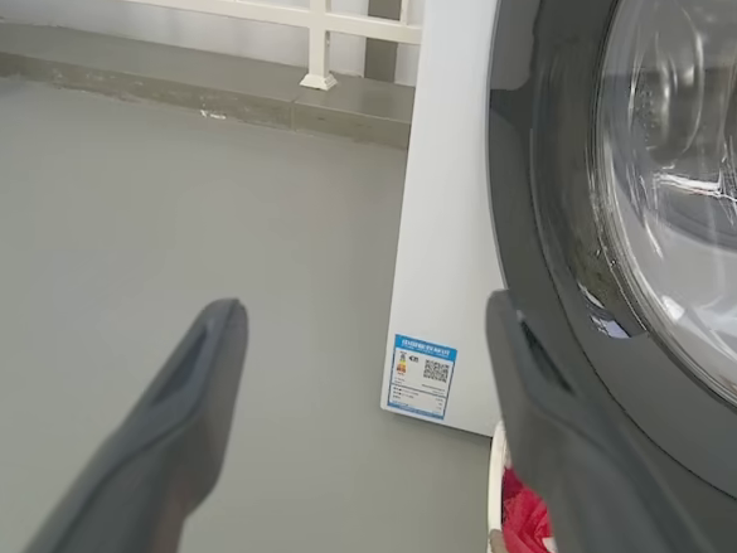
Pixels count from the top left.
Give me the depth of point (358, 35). approx. 121.5 centimetres
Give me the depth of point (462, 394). approx. 67.0 centimetres
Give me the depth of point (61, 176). approx. 113.1 centimetres
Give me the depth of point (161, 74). approx. 135.3 centimetres
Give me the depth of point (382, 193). approx. 114.4 centimetres
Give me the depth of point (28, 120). approx. 131.4 centimetres
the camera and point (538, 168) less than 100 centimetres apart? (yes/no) yes
